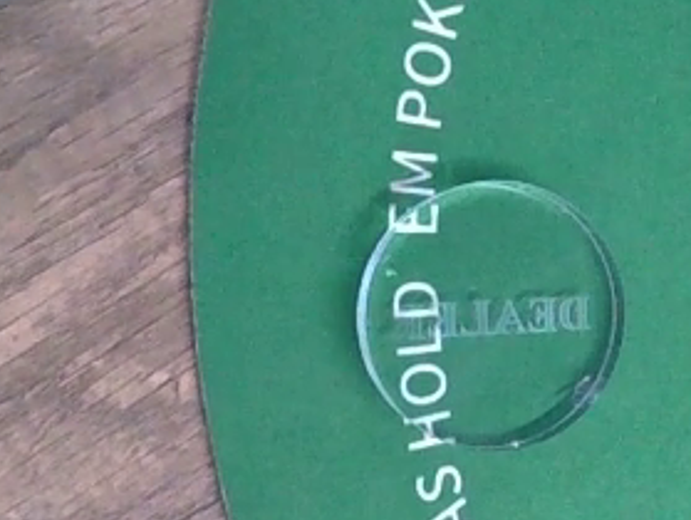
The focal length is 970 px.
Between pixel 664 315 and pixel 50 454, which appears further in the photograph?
pixel 664 315

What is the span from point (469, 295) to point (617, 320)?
0.036 metres

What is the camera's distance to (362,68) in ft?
0.722

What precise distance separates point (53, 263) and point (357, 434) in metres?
0.076

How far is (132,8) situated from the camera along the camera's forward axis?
0.215 metres

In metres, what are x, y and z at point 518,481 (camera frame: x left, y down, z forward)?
(-0.041, 0.052, 0.223)

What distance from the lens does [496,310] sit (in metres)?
0.219

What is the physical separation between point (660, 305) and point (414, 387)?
2.47 inches

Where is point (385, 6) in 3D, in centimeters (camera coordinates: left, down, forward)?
(-0.9, -5.5, 22.1)

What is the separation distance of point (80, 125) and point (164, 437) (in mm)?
69

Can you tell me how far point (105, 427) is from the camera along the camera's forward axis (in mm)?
211

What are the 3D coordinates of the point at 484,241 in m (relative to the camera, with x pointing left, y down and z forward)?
(-0.031, -0.004, 0.220)

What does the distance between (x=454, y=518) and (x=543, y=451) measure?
0.086ft

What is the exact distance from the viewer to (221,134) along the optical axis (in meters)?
0.215

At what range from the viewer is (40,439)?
20.9cm

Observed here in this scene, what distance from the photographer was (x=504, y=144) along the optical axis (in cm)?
22.4

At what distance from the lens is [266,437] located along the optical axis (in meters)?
0.214

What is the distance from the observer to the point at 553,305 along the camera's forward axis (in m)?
0.221

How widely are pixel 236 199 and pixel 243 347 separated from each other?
0.032 metres
